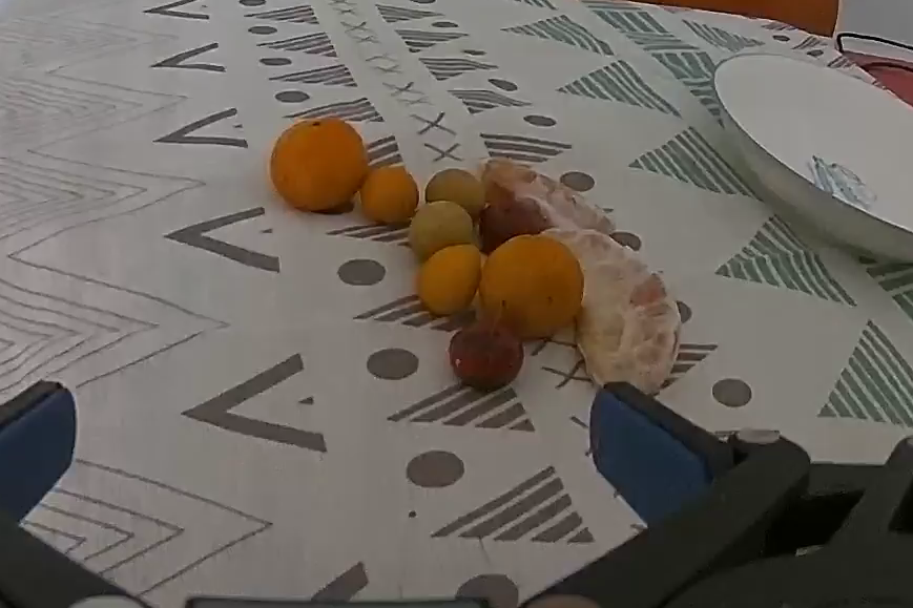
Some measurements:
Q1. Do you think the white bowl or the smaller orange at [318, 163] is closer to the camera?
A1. the smaller orange

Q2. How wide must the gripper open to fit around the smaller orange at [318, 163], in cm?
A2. 4.2 cm

